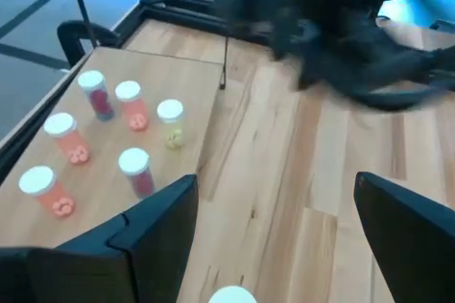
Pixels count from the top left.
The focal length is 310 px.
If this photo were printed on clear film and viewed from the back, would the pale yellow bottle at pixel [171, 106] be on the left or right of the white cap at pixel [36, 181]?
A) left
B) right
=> A
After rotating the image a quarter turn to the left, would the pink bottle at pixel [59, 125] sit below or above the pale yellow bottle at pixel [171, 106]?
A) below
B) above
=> A
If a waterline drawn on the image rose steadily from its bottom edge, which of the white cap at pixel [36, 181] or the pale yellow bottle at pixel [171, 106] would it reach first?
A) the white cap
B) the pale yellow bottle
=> A
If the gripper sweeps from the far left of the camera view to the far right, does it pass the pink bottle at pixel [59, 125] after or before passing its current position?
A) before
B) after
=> A
